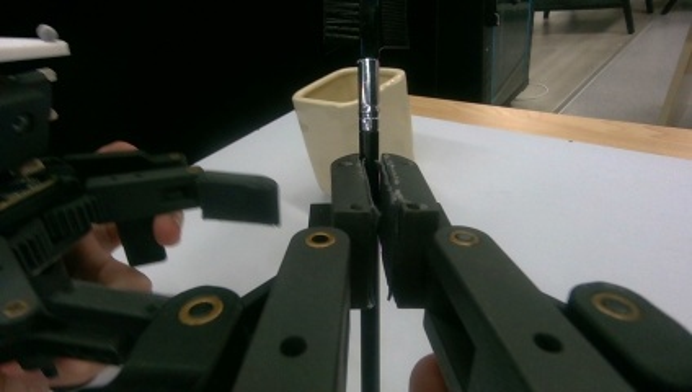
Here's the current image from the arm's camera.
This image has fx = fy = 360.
1. Who's closer to the camera, point (448, 139) or point (98, 351)?
point (98, 351)
2. how far is it point (22, 213) to point (98, 351)
In m, please.
approximately 0.065 meters
3. distance from point (501, 23) to point (31, 196), in m?
approximately 1.689 meters
4. So is point (48, 93) further from the camera than 0.06 meters, would you say? True or false?
true
5. What's the camera's distance to point (22, 213), in m?
approximately 0.127 meters
6. what's the real distance point (113, 351) to point (448, 139)
In m, please.
approximately 0.382 meters
